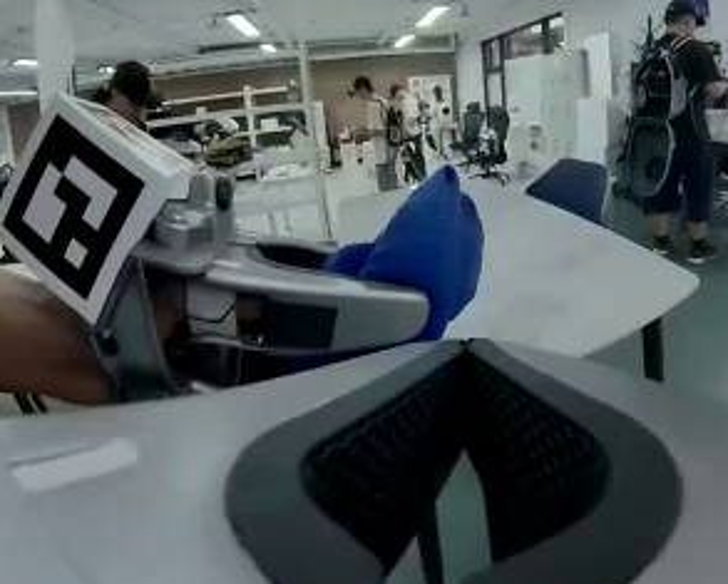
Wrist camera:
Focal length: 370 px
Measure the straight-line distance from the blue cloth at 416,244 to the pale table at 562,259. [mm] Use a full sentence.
Measured point to point, the blue cloth at 416,244 and the pale table at 562,259 are 713 mm apart.

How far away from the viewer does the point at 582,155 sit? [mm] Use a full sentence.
Relative to the camera, the point at 582,155 sits at a depth of 3374 mm.

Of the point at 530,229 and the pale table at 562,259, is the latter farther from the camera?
no

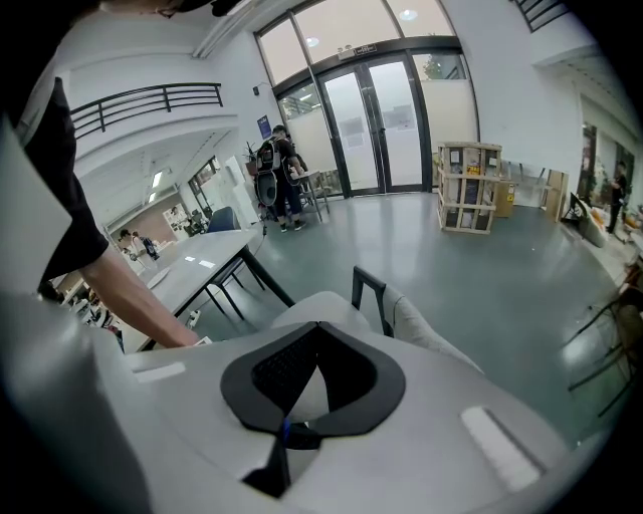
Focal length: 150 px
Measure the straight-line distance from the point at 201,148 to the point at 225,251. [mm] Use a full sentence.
Measured point to point, the point at 201,148 and the point at 225,251 are 5294 mm apart.

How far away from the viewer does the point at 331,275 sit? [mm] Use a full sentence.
Relative to the camera, the point at 331,275 sits at a depth of 1351 mm.

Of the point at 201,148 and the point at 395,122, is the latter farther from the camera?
no

